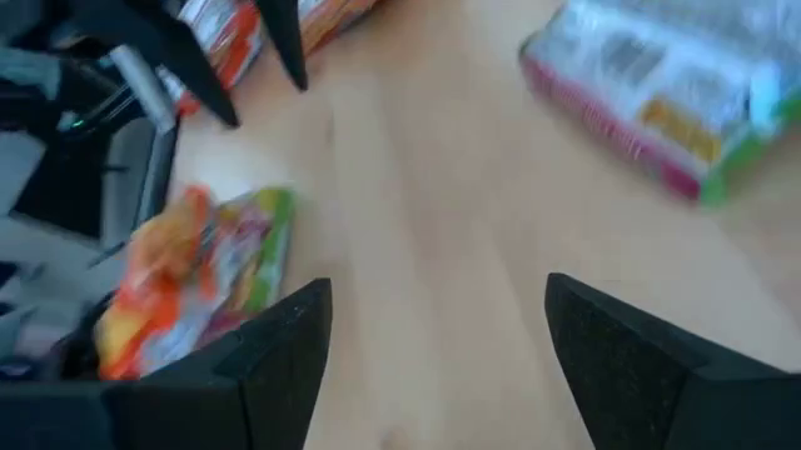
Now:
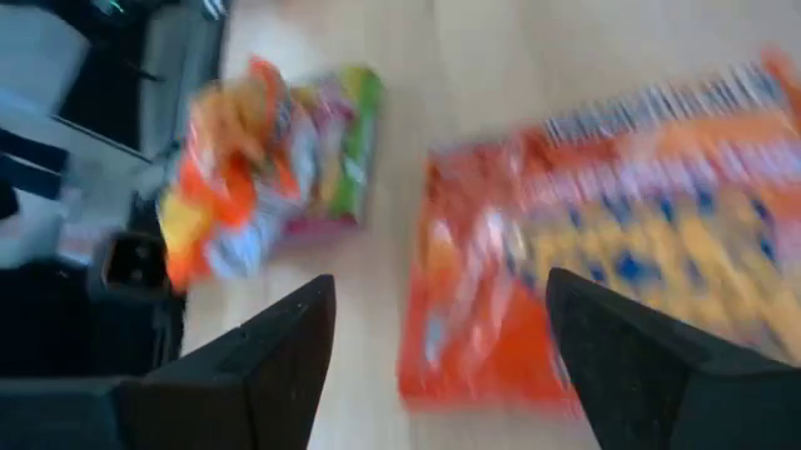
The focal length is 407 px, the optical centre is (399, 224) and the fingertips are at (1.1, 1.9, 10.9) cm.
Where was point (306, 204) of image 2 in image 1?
[225, 305]
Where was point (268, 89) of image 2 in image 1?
[197, 214]
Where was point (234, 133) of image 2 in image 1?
[164, 256]
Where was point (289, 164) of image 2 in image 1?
[211, 274]
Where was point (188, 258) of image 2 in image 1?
[121, 361]
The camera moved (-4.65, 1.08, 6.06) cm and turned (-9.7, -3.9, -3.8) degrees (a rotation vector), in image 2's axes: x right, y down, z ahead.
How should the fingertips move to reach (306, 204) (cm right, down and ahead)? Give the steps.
In image 1: (225, 305)
Lens distortion: small
Corrected for the turn = (225, 305) rotated by (9.7, 3.9, 3.8) degrees = (257, 224)
Parallax in x = 257 - 306 = -49 px
Pixels from centre = 257 - 399 = -142 px
Depth = (focal length * move right - pixels from centre * move ahead) / parallax = (407 * (-4.65) - (-142) * 6.06) / (-49) = (-1892.55 - (-860.52)) / (-49) = -1032.03 / (-49) = 21.1 cm
Right of the camera = (x - centre x) * depth / focal length = (306 - 399) * 21.1 / 407 = -4.8 cm
Down from the camera = (y - centre y) * depth / focal length = (204 - 224) * 21.1 / 407 = -1.0 cm
From the fingertips = (right, down, depth) - fingertips = (-4.8, -1.0, 21.1) - (1.1, 1.9, 10.9) = (-5.9, -2.9, 10.2) cm
Is that point where the fingertips would close? no
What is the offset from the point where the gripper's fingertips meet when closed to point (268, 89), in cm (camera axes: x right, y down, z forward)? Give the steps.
In image 1: (197, 214)
Lens distortion: small
Corrected for the turn = (197, 214) rotated by (9.7, 3.9, 3.8) degrees = (230, 133)
Parallax in y = 133 - 89 = 44 px
Pixels from centre = 133 - 224 = -91 px
Depth = (focal length * move down - pixels from centre * move ahead) / parallax = (407 * 1.08 - (-91) * 6.06) / 44 = (439.56 - (-551.46)) / 44 = 991.02 / 44 = 22.5 cm
Right of the camera = (x - centre x) * depth / focal length = (268 - 399) * 22.5 / 407 = -7.2 cm
Down from the camera = (y - centre y) * depth / focal length = (89 - 224) * 22.5 / 407 = -7.5 cm
From the fingertips = (right, down, depth) - fingertips = (-7.2, -7.5, 22.5) - (1.1, 1.9, 10.9) = (-8.3, -9.4, 11.6) cm
Is that point where the fingertips would close? no
